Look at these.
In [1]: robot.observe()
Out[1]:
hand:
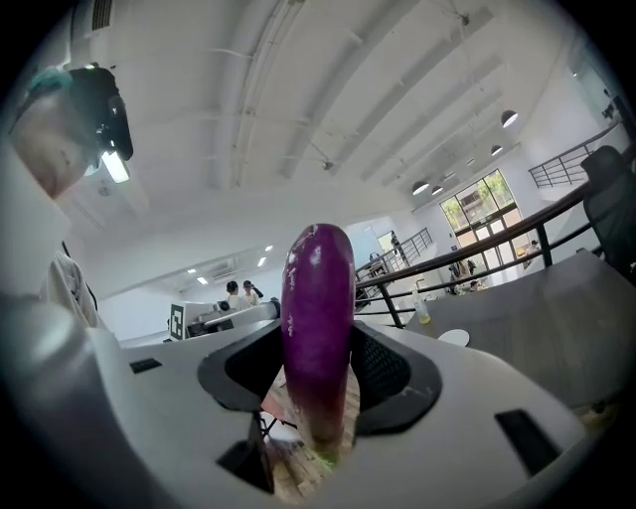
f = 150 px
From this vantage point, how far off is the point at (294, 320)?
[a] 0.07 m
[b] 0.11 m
a
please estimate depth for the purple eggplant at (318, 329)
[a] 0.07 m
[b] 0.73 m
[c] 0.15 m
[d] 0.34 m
a
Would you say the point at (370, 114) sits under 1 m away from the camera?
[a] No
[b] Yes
a
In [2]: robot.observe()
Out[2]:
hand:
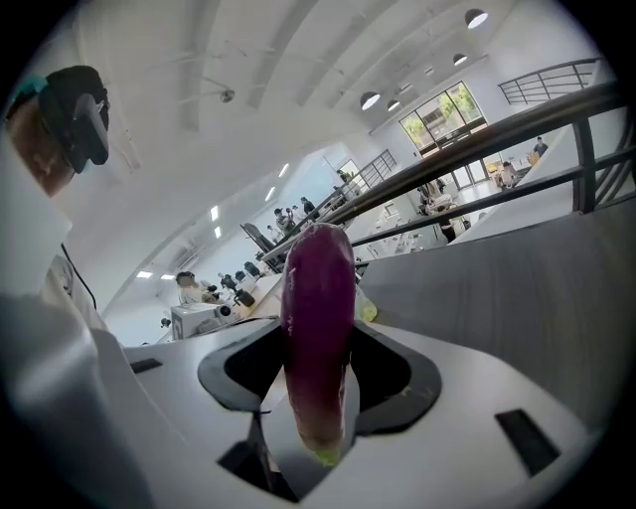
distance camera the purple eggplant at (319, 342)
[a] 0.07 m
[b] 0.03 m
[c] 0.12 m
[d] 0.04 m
a
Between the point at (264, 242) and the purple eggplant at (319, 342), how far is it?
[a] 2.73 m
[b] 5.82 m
a
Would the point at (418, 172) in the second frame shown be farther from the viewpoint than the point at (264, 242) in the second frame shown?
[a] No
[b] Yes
a
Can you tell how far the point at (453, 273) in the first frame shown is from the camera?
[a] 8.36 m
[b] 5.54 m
b
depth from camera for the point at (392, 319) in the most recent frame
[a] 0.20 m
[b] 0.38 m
b
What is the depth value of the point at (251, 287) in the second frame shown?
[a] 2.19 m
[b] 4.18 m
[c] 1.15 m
a
